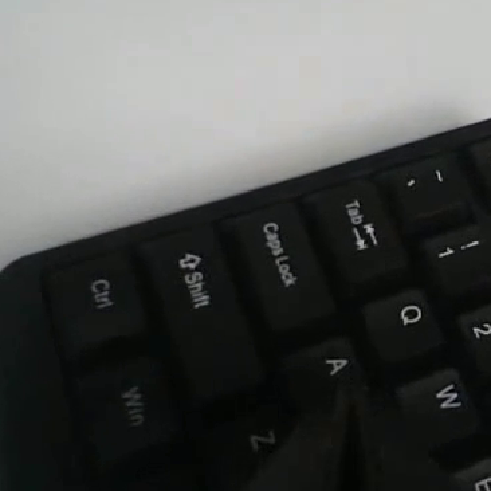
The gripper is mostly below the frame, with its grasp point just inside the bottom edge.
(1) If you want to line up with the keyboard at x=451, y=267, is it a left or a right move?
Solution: Right.
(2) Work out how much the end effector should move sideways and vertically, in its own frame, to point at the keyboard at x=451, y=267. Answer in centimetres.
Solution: It's 2.3 centimetres right and 2.7 centimetres up in the gripper's frame.
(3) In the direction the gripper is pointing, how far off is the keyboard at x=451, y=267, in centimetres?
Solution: Around 3.7 centimetres to go.
